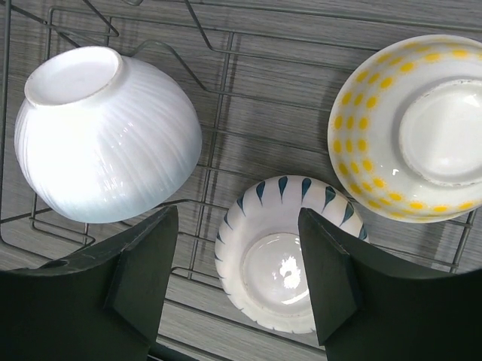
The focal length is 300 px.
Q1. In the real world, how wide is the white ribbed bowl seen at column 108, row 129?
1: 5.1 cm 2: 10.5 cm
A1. 2

